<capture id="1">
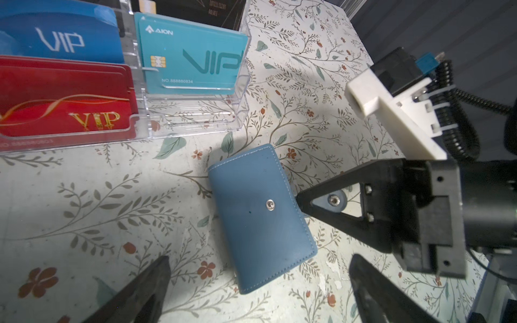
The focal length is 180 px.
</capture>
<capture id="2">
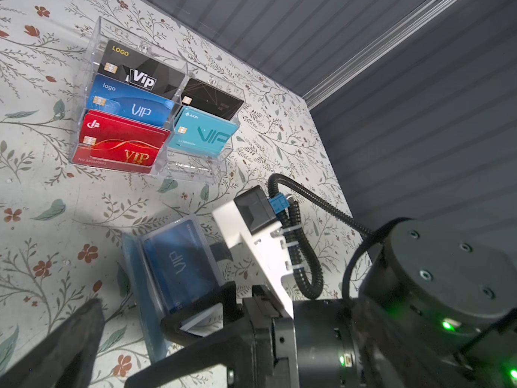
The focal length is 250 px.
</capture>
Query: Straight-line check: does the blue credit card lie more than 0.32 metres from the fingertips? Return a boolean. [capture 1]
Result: false
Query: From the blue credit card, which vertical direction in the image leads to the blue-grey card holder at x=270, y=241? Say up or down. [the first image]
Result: down
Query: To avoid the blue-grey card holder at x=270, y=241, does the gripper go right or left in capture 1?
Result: left
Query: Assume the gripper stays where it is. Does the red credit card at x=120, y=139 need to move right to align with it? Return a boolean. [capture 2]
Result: true
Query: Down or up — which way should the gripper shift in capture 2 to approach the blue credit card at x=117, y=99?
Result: up
